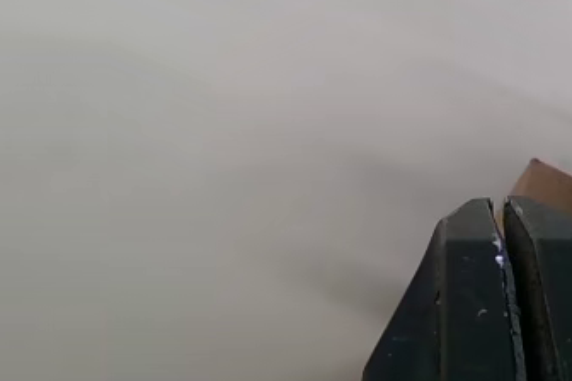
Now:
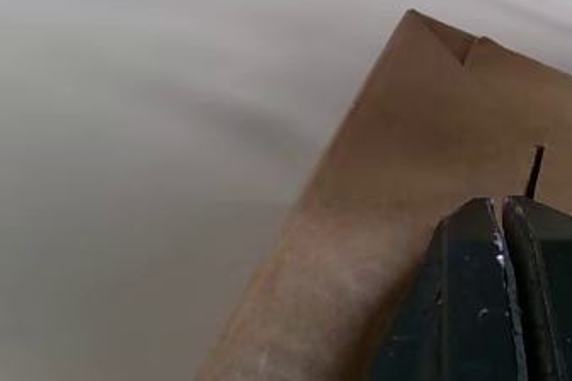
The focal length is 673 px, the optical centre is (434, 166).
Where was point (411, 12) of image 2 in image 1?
[534, 162]
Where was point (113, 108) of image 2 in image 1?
[182, 226]
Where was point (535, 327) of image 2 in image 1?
on the gripper
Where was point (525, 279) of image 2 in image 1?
on the gripper
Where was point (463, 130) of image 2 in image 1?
out of view
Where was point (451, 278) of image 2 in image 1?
on the gripper
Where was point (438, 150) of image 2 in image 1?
out of view
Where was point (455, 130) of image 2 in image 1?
out of view
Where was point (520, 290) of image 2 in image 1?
on the gripper
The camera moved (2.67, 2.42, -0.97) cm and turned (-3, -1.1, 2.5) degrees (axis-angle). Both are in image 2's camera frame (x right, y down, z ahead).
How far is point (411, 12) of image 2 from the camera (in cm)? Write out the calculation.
In image 1: (534, 162)
Lens distortion: small
Corrected for the turn = (534, 162) rotated by (3, 1.1, -2.5) degrees = (546, 122)
Disparity in x = 546 - 411 = 135 px
Pixels from centre = 546 - 434 = 112 px
Depth = (focal length × move right - pixels from centre × move ahead) / disparity = (673 × 2.67 - 112 × (-0.97)) / 135 = (1796.91 - (-108.64)) / 135 = 1905.55 / 135 = 14.1 cm
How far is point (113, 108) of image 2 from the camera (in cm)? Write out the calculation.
In image 1: (182, 226)
Lens distortion: small
Corrected for the turn = (182, 226) rotated by (3, 1.1, -2.5) degrees = (200, 201)
Disparity in y = 201 - 108 = 93 px
Pixels from centre = 201 - 166 = 35 px
Depth = (focal length × move down - pixels from centre × move ahead) / disparity = (673 × 2.42 - 35 × (-0.97)) / 93 = (1628.66 - (-33.95)) / 93 = 1662.61 / 93 = 17.9 cm
